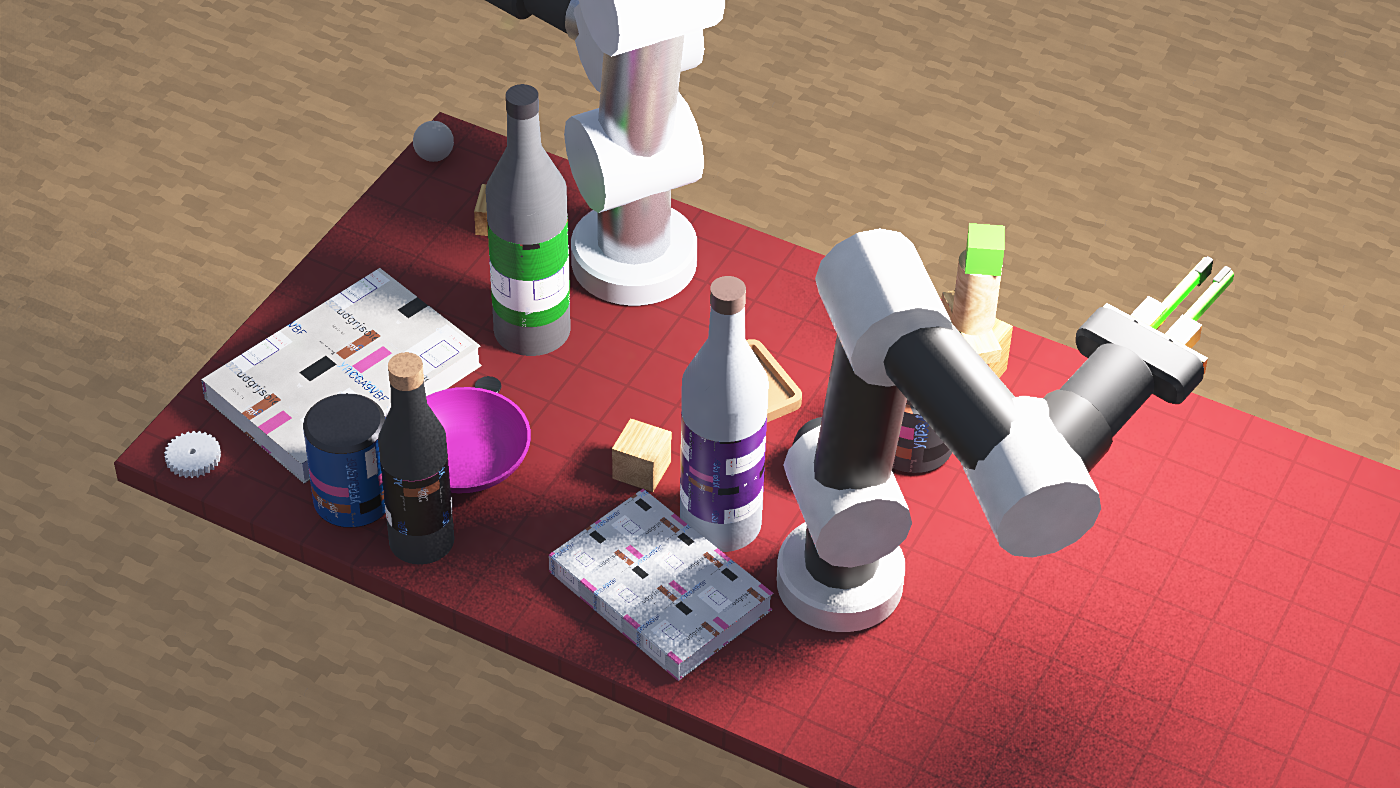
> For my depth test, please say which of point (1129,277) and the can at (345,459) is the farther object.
point (1129,277)
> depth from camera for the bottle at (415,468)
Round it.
8 ft
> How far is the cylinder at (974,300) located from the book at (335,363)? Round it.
2 ft
